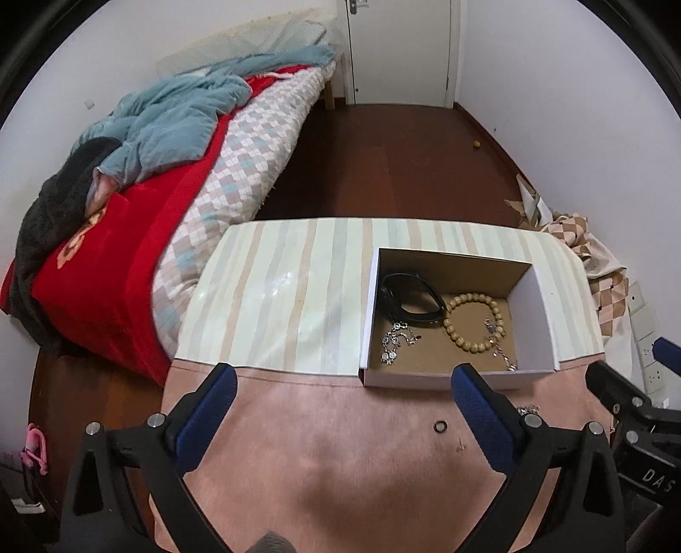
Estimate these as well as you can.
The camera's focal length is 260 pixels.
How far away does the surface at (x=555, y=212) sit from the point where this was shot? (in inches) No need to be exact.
It's 28 in away.

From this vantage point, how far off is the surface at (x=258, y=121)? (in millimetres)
I'd say 576 mm.

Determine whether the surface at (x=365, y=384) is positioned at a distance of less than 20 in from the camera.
Yes

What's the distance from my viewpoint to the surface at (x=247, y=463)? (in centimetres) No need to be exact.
20 cm or so.

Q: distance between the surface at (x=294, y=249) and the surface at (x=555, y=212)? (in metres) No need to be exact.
~0.96 m

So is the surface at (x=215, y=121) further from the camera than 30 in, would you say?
No

